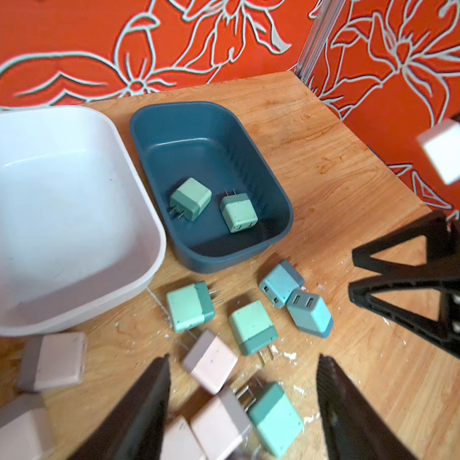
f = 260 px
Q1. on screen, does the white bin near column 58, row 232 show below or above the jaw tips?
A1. Above.

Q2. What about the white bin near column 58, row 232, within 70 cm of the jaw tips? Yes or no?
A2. Yes.

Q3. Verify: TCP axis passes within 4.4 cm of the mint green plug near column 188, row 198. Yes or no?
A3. No.

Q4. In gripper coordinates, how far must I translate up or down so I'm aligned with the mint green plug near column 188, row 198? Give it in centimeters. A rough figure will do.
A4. 4 cm down.

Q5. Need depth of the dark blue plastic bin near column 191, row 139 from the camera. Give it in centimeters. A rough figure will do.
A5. 44 cm.

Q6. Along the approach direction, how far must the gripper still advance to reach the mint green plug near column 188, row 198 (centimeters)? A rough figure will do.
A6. 26 cm.

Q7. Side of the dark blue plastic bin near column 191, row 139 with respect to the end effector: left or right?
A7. Left.

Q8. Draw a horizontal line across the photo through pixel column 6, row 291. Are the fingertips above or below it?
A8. Below.

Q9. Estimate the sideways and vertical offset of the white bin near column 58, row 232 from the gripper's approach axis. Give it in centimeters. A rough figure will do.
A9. 21 cm left, 6 cm down.

